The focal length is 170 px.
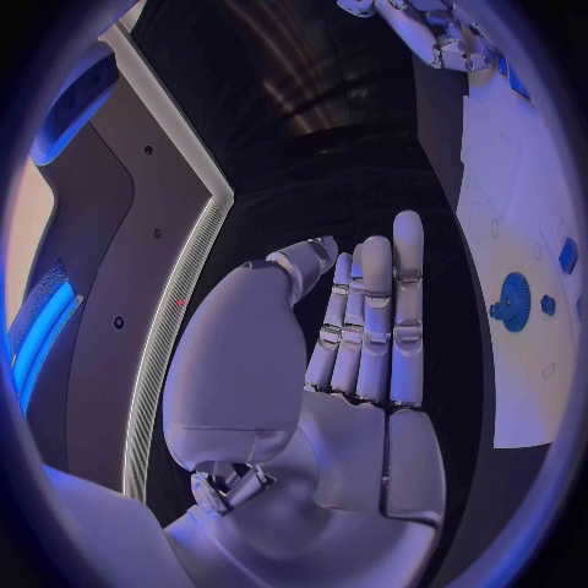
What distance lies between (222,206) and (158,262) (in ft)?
2.870

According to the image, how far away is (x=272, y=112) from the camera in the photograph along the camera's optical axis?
1161 mm

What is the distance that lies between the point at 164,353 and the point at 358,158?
2140mm

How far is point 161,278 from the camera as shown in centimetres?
121.0

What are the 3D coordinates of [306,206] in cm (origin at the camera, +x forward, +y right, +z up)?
(119.1, 8.1, 54.0)

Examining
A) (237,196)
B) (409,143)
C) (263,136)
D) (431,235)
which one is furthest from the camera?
(237,196)

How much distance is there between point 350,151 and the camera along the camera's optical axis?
1.214 meters

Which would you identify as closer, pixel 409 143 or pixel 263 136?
pixel 409 143

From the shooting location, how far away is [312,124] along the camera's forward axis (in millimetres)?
1195

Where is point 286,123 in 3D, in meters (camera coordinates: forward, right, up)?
(1.226, -0.093, 1.278)

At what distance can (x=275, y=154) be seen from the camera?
4.863 feet

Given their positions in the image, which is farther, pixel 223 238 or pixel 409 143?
pixel 223 238

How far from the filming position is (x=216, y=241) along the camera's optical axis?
1.628 metres

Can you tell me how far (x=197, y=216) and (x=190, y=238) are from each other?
0.215 metres

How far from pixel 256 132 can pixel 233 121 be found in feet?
0.882

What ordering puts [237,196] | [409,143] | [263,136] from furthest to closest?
[237,196], [263,136], [409,143]

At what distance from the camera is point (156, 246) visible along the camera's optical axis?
1155 mm

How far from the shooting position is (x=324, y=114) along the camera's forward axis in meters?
1.109

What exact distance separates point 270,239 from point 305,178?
574 millimetres

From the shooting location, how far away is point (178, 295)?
1318 mm

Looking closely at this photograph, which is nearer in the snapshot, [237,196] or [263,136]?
[263,136]

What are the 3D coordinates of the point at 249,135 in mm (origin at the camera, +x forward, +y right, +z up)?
(1356, -475, 1303)

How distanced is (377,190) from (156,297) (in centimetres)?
189.6
